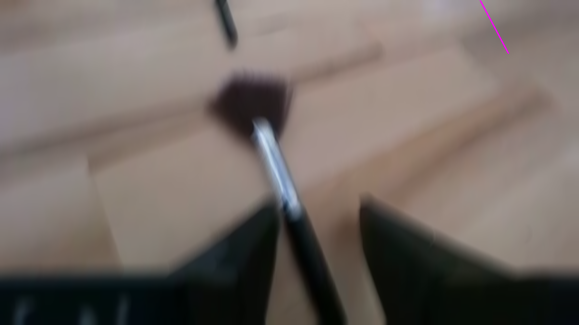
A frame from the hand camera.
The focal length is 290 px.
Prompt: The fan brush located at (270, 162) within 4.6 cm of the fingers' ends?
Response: Yes

